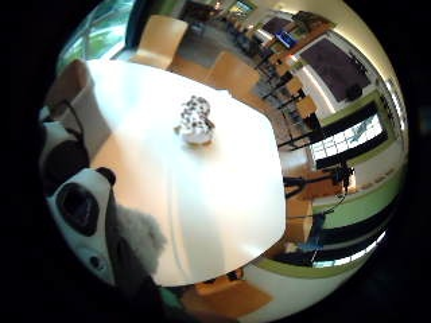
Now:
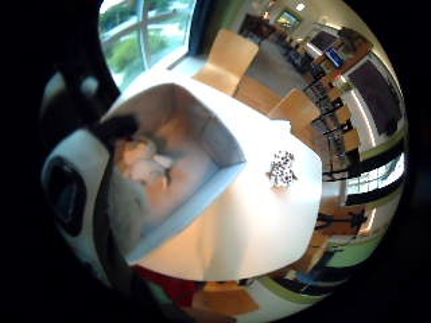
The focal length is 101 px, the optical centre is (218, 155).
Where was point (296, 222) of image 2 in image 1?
[249, 191]
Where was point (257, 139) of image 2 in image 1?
[162, 94]
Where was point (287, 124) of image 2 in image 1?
[226, 93]
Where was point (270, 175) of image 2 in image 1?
[178, 129]
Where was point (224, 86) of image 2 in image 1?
[154, 66]
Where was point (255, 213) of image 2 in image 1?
[164, 183]
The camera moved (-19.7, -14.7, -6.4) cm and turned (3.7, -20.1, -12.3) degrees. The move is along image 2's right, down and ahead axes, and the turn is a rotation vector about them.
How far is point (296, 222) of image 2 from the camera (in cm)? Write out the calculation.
Same point in image 1: (249, 191)
Lens distortion: too large to triangulate
Depth ≈ 36.3 cm
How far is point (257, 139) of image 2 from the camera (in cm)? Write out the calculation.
Same point in image 1: (162, 94)
Lens distortion: too large to triangulate
Depth ≈ 40.4 cm
